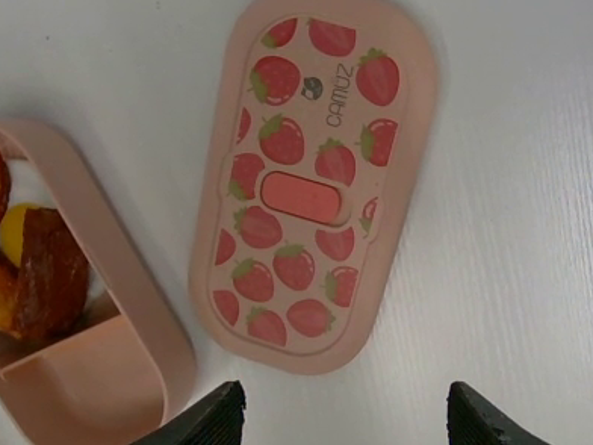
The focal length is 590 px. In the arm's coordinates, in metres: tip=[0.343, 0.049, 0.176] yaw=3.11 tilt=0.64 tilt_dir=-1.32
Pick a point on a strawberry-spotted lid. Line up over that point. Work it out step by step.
Strawberry-spotted lid: at (327, 105)
Going straight down, the gripper lands at: (407, 266)
Offset right in the image ≈ -0.039 m
Offset up in the image ≈ 0.078 m
Image right, in the arm's axes = (cos(yaw), sin(yaw)) = (cos(3.11), sin(3.11)) = (-1.000, 0.032)
Image up, in the arm's axes = (-sin(yaw), cos(yaw)) = (-0.032, -1.000)
Move = offset right × image right + offset up × image up = -0.039 × (-1.000, 0.032) + 0.078 × (-0.032, -1.000) = (0.037, -0.079) m
Goal = tip + move = (0.343, 0.049) + (0.037, -0.079) = (0.380, -0.030) m
Length of the move = √(0.037² + (-0.079)²) = 0.087 m
Lined up before the move (within 0.02 m)? 0.087 ≥ 0.02, so no
